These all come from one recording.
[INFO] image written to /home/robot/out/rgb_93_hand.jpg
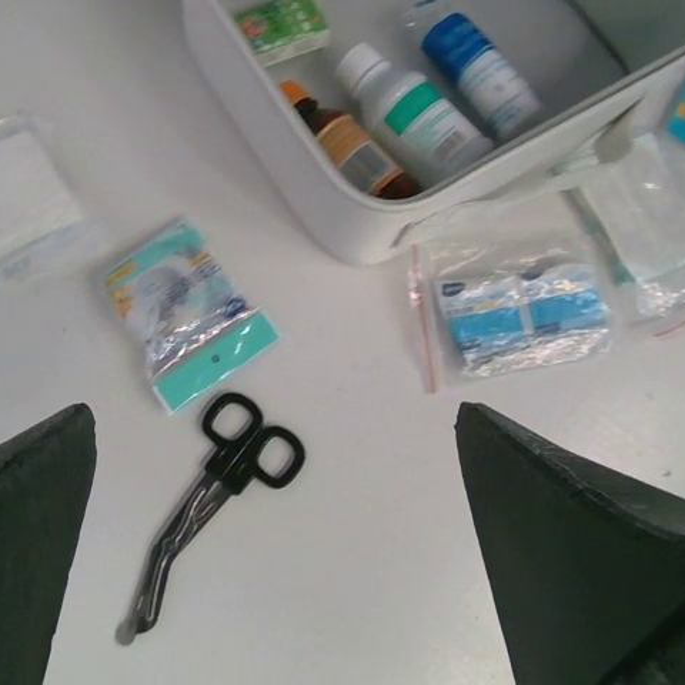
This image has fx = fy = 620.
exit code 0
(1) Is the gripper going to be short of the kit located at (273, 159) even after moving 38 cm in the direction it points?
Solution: No
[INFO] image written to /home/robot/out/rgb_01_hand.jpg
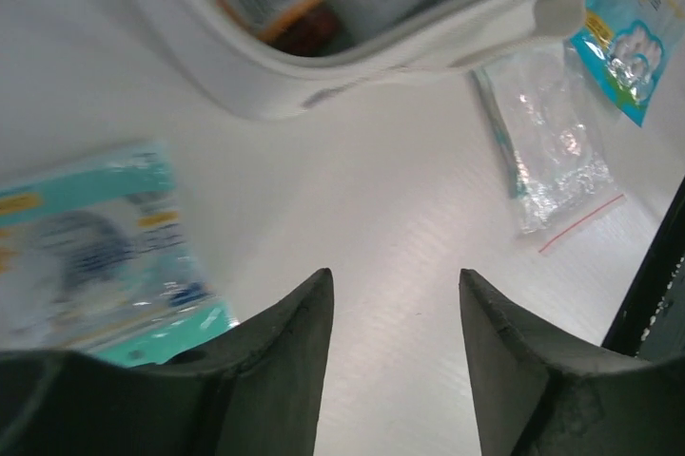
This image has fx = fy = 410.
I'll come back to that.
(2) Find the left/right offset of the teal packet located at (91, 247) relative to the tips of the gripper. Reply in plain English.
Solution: 12.1 cm left, more or less.
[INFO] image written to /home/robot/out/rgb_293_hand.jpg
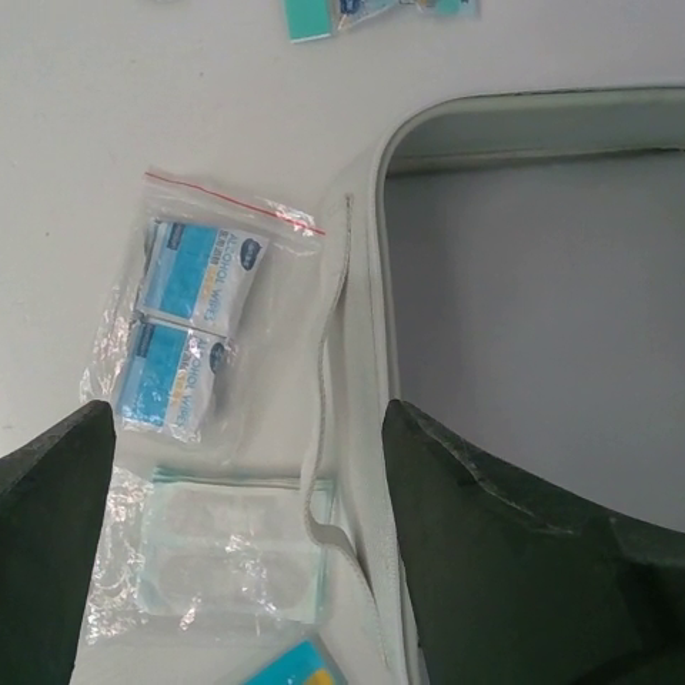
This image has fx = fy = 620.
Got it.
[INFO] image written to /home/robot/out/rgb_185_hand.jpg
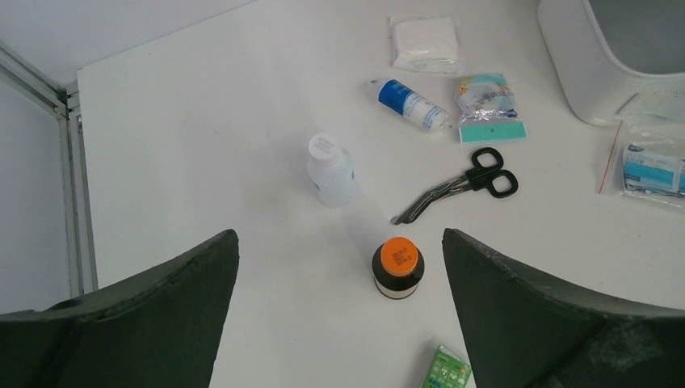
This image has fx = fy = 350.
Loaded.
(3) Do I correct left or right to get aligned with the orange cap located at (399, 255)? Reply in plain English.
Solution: Right, that's it.
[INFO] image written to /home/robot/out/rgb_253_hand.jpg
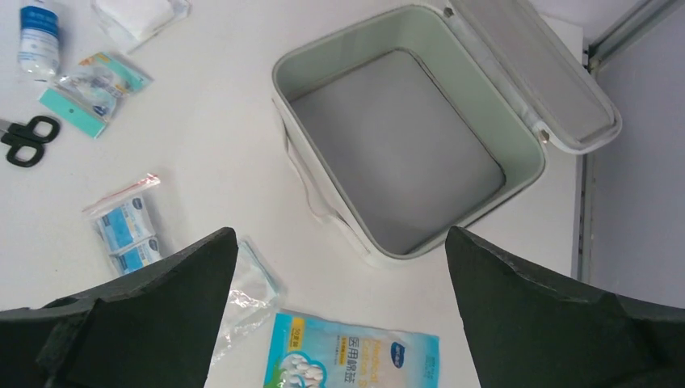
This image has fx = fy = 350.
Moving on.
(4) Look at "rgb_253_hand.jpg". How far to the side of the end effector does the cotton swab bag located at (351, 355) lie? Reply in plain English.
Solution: It comes to 0.8 cm right.
